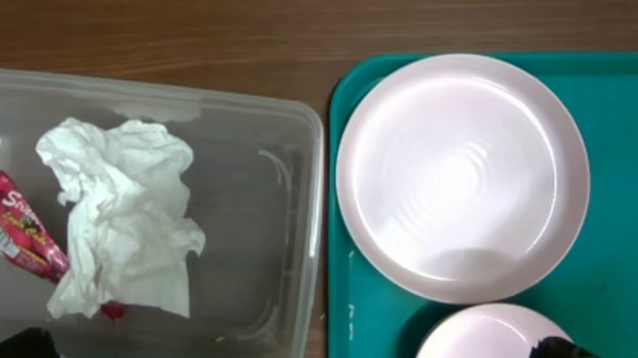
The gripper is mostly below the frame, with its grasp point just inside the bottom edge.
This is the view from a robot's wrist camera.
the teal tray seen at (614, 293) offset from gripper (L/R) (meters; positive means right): 0.242
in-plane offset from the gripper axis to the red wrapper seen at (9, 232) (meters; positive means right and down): (-0.206, 0.116)
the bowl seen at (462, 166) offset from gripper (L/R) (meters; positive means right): 0.130
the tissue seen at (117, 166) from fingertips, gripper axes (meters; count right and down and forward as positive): (-0.126, 0.071, 0.246)
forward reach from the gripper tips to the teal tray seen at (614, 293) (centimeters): 22.7
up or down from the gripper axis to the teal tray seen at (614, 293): down
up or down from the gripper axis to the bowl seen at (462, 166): down
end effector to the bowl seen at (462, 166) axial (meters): 0.281
